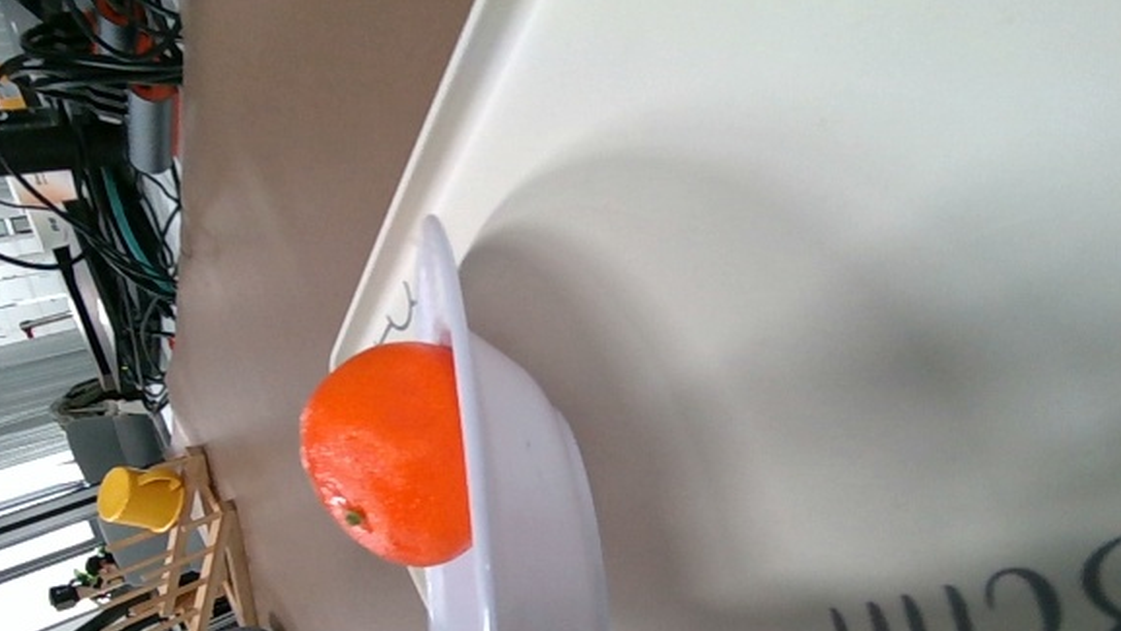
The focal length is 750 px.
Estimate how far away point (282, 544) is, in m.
0.71
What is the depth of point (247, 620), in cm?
98.4
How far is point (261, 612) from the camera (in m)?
0.95
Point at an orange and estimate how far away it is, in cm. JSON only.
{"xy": [379, 424], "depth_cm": 18.1}
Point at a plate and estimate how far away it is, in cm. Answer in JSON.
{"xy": [521, 598], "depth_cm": 14.5}
